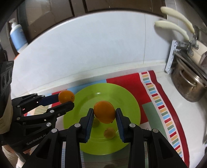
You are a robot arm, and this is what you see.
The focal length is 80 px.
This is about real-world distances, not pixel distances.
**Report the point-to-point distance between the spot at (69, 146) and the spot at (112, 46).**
25.2 centimeters.

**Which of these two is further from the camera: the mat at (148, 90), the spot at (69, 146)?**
The mat at (148, 90).

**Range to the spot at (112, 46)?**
22.0 centimeters.

